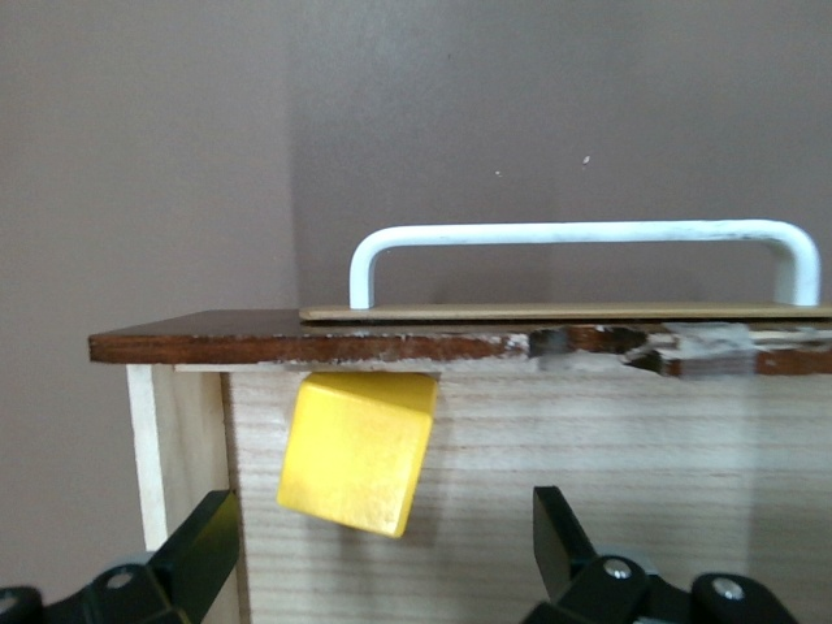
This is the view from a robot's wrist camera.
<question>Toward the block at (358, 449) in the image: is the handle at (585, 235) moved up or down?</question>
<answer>down</answer>
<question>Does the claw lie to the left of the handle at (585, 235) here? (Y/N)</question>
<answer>Y</answer>
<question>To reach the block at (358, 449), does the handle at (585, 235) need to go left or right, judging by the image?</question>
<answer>left</answer>
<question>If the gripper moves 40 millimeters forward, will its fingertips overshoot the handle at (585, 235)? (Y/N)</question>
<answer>Y</answer>
